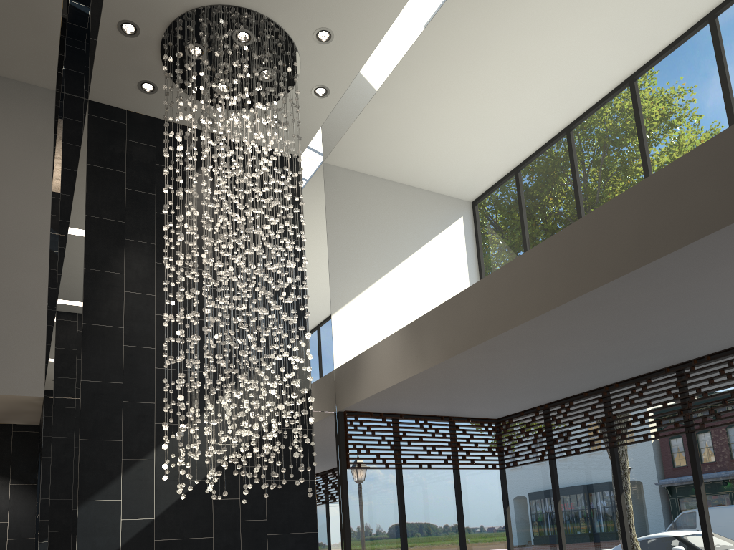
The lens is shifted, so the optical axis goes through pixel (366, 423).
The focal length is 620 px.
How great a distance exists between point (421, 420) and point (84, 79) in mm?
4971

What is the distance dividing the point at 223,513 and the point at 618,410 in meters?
4.18

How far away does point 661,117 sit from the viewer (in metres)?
6.13

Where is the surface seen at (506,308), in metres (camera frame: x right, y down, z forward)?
(1.03, -0.85, 4.56)

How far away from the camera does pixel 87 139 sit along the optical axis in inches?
244

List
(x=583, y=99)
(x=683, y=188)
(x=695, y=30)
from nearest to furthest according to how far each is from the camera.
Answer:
(x=683, y=188) → (x=695, y=30) → (x=583, y=99)

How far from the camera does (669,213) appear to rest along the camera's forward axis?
343 centimetres

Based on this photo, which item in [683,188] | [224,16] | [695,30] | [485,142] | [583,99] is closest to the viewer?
[683,188]

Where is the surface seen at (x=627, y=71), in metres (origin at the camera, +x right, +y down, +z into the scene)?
(2.69, -3.63, 6.38)

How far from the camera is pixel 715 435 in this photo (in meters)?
5.53

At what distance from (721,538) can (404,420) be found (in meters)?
3.47

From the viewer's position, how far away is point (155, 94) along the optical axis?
20.6 feet

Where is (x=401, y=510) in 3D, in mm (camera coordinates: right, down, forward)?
(398, 1003, 7070)

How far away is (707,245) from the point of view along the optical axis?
3.35 m

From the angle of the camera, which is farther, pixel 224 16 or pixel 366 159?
pixel 366 159

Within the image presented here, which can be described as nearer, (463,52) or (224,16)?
(224,16)

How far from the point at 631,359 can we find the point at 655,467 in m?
1.19

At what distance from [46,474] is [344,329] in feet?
11.5

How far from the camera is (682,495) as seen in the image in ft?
19.0

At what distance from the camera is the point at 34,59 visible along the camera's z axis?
5.76 metres

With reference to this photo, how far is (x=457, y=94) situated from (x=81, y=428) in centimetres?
511

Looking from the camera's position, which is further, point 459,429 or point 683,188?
point 459,429

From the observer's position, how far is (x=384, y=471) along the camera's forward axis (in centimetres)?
712
